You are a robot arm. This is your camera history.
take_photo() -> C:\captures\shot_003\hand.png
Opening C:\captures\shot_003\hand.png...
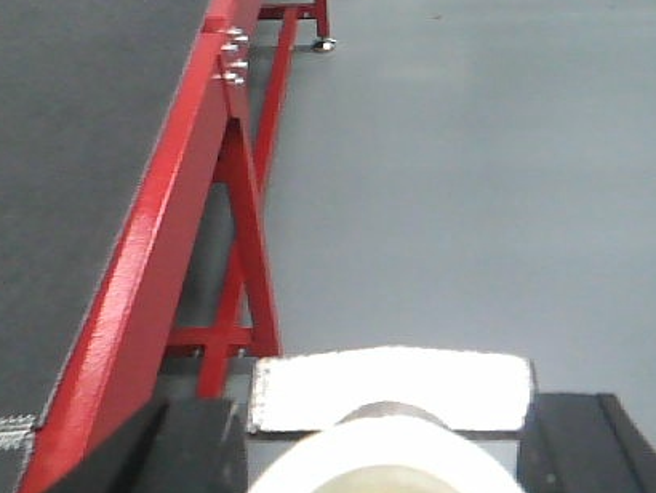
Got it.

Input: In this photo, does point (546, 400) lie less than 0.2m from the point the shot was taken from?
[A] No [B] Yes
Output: B
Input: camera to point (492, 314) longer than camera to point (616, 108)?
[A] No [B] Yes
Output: A
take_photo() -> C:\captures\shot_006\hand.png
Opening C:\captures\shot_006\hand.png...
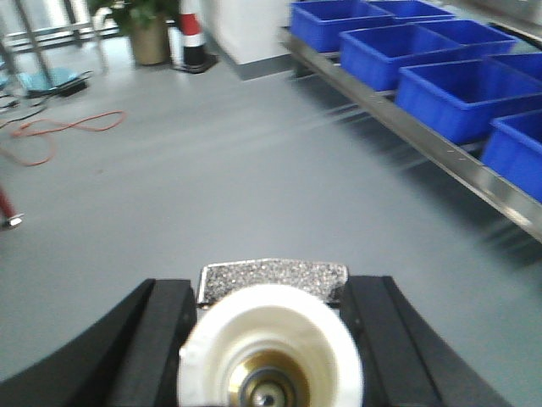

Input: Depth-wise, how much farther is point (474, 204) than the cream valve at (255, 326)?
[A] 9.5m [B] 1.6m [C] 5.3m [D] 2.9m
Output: B
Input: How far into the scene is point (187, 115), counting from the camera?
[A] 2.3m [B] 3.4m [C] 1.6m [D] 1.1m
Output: A
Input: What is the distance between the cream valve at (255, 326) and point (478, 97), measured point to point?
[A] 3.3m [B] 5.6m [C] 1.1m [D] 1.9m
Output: D
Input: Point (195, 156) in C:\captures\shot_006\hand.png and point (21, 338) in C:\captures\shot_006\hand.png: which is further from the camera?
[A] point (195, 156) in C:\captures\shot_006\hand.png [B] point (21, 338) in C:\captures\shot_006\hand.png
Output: A
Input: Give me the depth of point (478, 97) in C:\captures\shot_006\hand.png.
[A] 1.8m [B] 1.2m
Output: A
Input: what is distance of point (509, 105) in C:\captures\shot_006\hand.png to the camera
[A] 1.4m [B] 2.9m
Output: A
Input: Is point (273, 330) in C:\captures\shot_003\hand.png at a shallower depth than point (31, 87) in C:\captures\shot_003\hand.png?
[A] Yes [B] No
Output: B
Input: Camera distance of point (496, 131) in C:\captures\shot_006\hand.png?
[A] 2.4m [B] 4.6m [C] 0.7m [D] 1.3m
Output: D
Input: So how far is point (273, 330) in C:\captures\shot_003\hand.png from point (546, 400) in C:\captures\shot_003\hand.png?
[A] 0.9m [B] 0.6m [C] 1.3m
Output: C
